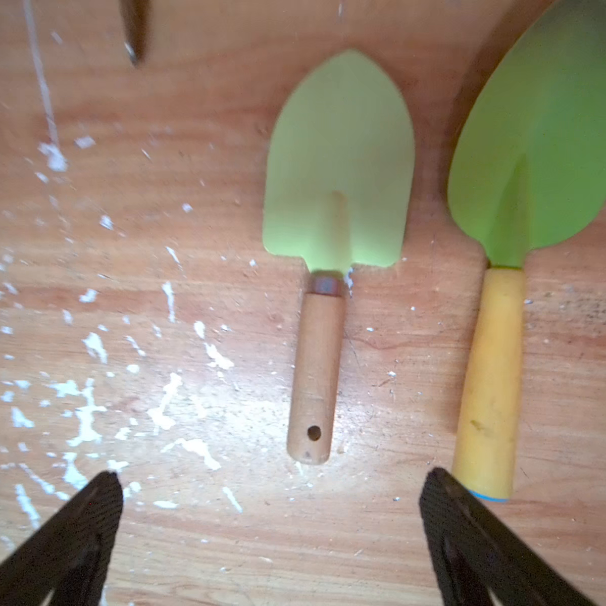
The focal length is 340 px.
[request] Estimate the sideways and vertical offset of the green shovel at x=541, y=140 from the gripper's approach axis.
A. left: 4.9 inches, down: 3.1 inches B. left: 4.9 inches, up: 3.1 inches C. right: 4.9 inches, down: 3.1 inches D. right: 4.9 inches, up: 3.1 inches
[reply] D. right: 4.9 inches, up: 3.1 inches
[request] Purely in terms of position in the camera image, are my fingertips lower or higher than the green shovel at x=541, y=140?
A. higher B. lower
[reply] B. lower
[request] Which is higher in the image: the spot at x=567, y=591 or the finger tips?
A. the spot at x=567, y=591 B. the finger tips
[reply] B. the finger tips
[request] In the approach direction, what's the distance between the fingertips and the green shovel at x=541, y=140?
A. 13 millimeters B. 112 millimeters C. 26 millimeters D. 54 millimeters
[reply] B. 112 millimeters
